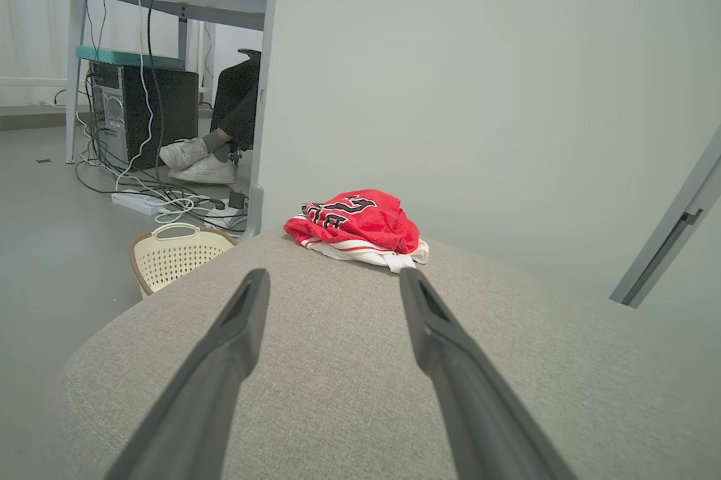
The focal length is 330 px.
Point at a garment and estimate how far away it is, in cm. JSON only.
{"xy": [356, 227], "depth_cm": 41.6}
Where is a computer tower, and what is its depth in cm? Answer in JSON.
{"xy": [121, 114], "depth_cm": 131.4}
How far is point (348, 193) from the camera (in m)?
0.541
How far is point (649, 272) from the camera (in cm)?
69.1
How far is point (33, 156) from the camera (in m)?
1.434
